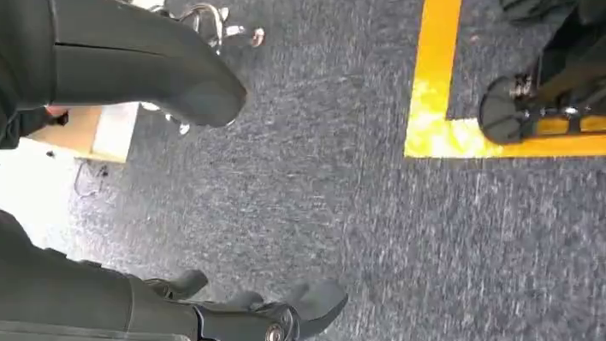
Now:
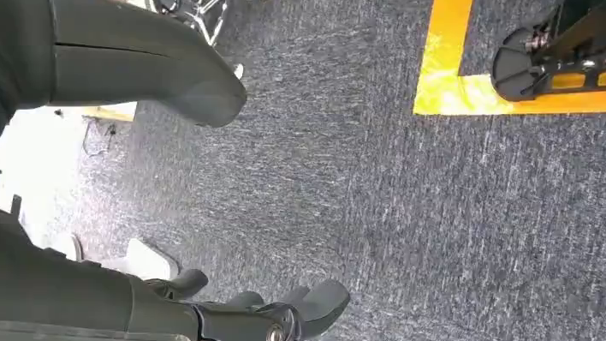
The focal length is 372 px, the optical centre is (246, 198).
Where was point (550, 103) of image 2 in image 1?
[537, 147]
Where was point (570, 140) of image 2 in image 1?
[559, 182]
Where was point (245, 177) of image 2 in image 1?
[239, 219]
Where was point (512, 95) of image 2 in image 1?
[500, 139]
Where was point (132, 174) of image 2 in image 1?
[123, 215]
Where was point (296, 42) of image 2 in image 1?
[287, 87]
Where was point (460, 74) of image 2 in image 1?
[448, 118]
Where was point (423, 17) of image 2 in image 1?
[408, 65]
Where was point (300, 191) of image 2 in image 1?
[294, 233]
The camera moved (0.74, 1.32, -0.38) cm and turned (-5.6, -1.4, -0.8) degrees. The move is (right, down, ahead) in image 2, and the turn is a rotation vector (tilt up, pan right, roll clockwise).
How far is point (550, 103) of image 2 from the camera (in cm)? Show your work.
Same point in image 1: (537, 147)
Lens distortion: small
With the camera's turn undone = (537, 147) rotated by (5.6, 1.4, 0.8) degrees = (558, 112)
Disparity in y = 112 − 103 = 9 px, too small to triangulate
Depth by eye ≈ 46.6 cm
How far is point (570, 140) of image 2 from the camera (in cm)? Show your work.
Same point in image 1: (559, 182)
Lens distortion: small
With the camera's turn undone = (559, 182) rotated by (5.6, 1.4, 0.8) degrees = (578, 149)
Disparity in y = 149 − 140 = 9 px, too small to triangulate
Depth by eye ≈ 44.8 cm
